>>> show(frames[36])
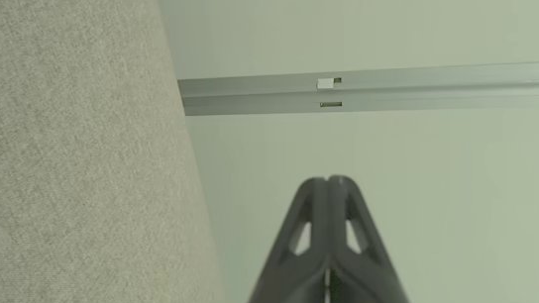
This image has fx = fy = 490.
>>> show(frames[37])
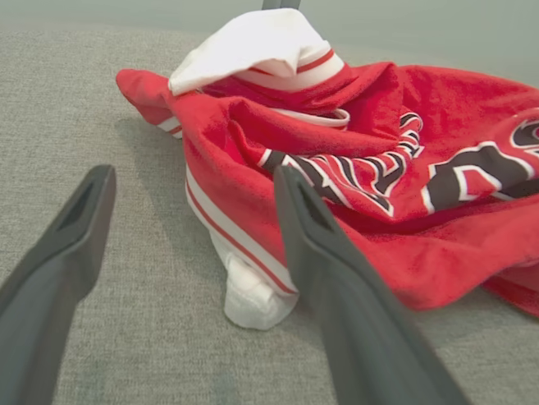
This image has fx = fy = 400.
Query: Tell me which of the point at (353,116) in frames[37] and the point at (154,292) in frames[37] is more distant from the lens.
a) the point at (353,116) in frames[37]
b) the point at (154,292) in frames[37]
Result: a
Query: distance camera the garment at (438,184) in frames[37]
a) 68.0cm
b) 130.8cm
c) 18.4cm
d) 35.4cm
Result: c
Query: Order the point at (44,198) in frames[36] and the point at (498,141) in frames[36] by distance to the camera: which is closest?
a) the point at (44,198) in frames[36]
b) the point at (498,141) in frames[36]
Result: a
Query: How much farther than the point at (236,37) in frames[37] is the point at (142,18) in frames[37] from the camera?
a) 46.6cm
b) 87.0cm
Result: a
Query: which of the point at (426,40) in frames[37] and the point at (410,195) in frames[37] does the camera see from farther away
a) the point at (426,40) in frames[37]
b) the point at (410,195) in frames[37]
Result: a
